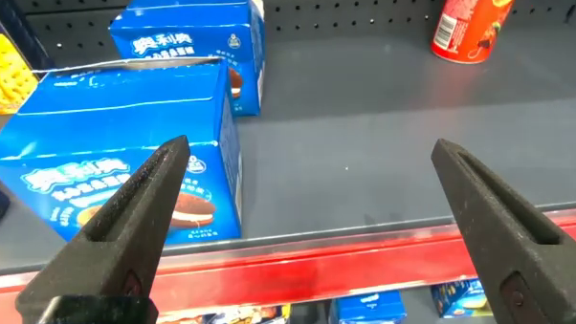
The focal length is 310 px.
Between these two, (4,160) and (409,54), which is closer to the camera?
(4,160)

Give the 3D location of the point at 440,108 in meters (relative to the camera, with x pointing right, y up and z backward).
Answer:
(0.140, 0.049, -0.287)

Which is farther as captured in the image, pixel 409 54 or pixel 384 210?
pixel 409 54

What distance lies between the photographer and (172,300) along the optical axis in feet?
0.70

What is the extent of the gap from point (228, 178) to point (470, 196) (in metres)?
0.11

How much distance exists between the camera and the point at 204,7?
0.26 m

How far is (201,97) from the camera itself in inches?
6.42

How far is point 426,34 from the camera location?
382mm

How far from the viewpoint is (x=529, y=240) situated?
7.6 cm

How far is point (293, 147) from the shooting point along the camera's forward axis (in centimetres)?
26.0

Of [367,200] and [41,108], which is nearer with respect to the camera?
[41,108]

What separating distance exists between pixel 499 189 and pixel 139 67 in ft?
0.63

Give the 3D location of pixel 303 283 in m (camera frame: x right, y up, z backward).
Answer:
(0.011, -0.083, -0.214)

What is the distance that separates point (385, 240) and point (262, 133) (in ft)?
0.44

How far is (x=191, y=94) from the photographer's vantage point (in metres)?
0.17

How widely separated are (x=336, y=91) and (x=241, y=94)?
9.5 centimetres

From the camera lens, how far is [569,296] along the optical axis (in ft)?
0.20

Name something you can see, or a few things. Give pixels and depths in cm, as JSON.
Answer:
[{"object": "standing can", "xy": [468, 23], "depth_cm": 32.4}]
